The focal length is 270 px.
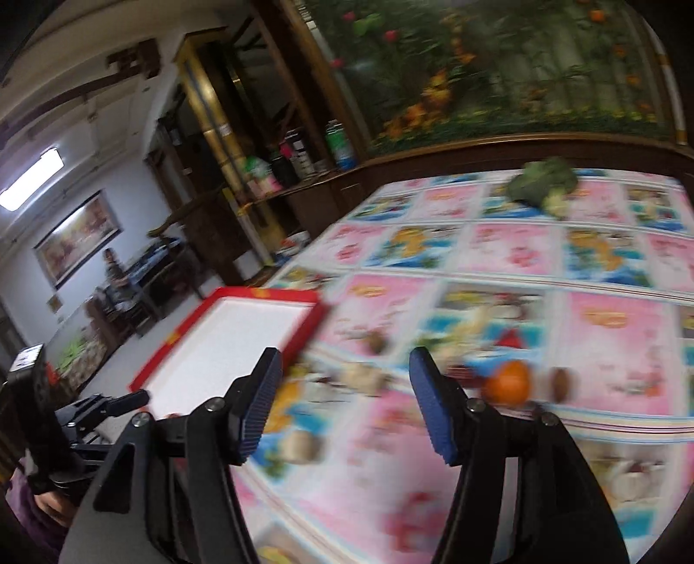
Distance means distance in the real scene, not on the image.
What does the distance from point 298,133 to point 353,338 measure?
6.040 ft

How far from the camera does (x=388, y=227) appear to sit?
0.482 meters

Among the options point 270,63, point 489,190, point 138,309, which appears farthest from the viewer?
point 138,309

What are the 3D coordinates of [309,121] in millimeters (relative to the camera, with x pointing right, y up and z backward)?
(-218, 1017, -1421)

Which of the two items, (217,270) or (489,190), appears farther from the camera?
(217,270)

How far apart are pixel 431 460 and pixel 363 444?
0.179ft

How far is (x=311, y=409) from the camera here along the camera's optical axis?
0.225m

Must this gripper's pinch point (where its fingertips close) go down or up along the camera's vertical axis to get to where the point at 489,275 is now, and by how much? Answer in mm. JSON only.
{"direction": "up", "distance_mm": 49}

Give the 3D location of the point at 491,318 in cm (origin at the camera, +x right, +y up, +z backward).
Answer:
(13.9, -3.0, -22.5)

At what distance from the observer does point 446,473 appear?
0.439 ft

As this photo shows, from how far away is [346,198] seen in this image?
1.549 metres

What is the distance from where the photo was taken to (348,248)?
47.3 cm

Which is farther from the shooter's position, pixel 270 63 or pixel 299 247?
pixel 270 63

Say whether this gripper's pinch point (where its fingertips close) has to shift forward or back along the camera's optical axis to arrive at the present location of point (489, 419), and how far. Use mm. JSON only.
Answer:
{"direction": "back", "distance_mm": 64}

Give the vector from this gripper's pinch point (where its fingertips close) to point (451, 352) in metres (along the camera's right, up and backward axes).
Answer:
(0.085, -0.016, -0.067)

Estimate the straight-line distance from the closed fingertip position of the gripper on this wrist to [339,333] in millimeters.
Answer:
172

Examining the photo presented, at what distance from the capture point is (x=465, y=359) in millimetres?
204

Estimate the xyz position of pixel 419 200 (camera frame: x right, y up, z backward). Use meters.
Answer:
(0.159, 0.182, -0.530)

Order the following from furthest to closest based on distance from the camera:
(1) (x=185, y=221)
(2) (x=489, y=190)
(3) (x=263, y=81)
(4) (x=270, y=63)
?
1. (4) (x=270, y=63)
2. (3) (x=263, y=81)
3. (1) (x=185, y=221)
4. (2) (x=489, y=190)

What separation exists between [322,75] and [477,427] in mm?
1658

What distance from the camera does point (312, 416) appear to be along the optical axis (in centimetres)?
21.7

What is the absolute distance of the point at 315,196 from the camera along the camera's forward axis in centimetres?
159.9

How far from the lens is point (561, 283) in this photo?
0.209 m

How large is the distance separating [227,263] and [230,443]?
49.92 inches

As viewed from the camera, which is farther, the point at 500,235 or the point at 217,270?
the point at 217,270

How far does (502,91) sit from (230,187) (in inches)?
91.31

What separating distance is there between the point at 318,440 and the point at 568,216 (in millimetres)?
434
